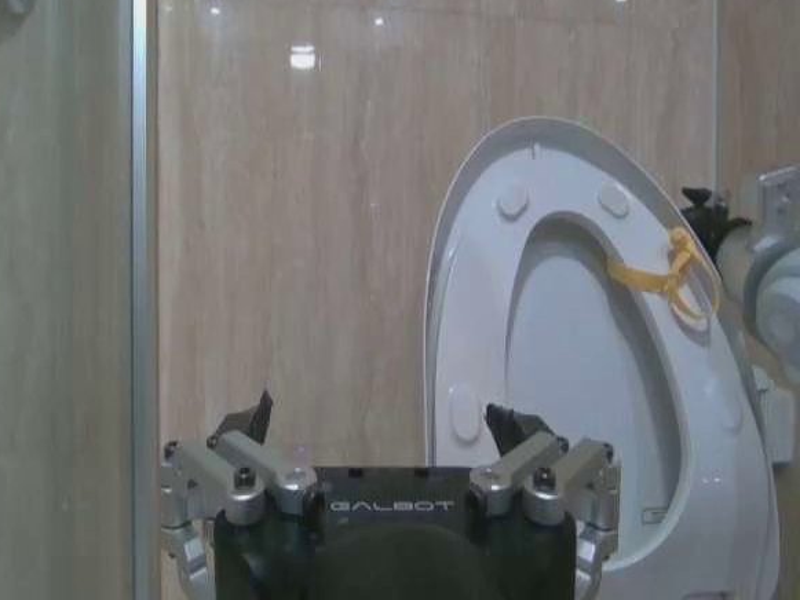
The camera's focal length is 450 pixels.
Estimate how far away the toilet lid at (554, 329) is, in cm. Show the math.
True size ≈ 29.8 cm
Opposite edges: (427, 298), (693, 364)
Size in the image = √((693 − 427)² + (364 − 298)²) = 274 px
Depth = focal length × true size ÷ size in the image = 450 × 29.8 ÷ 274 = 48.9 cm
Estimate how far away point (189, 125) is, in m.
0.765
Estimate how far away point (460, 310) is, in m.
0.495
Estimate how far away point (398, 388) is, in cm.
79.8
